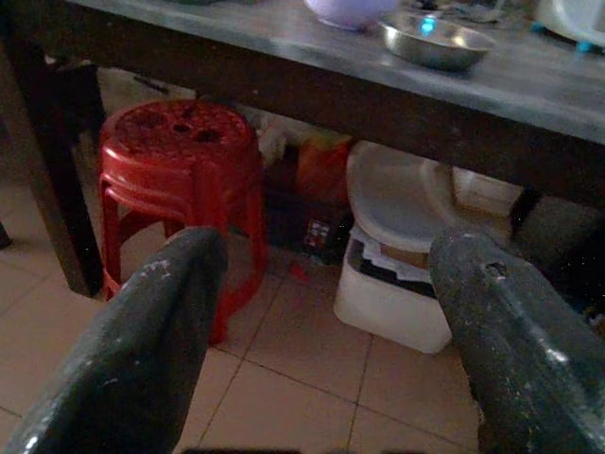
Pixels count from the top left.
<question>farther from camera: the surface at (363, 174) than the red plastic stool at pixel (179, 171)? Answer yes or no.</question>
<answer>yes</answer>
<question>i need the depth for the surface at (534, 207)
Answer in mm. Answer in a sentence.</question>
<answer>The surface at (534, 207) appears at a camera distance of 856 mm.</answer>
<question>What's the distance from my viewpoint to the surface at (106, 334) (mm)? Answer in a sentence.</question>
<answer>The distance from the camera to the surface at (106, 334) is 60 mm.</answer>
